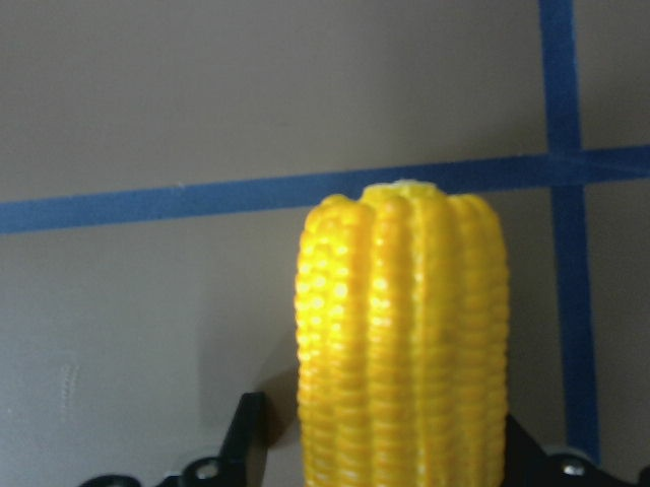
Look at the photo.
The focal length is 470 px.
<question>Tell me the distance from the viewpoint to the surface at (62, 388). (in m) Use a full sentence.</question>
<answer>The camera is separated from the surface at (62, 388) by 0.148 metres.</answer>
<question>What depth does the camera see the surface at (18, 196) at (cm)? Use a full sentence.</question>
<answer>The surface at (18, 196) lies at roughly 14.5 centimetres from the camera.</answer>
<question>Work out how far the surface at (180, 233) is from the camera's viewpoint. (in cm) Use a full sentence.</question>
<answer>The surface at (180, 233) is at a depth of 14.4 centimetres.</answer>
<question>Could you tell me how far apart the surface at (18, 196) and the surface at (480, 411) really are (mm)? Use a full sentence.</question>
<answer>As the crow flies, the surface at (18, 196) to the surface at (480, 411) is 146 millimetres.</answer>
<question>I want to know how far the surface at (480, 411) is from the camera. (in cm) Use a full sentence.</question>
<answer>The surface at (480, 411) lies at roughly 10.5 centimetres from the camera.</answer>
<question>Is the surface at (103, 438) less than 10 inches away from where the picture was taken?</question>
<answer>Yes</answer>
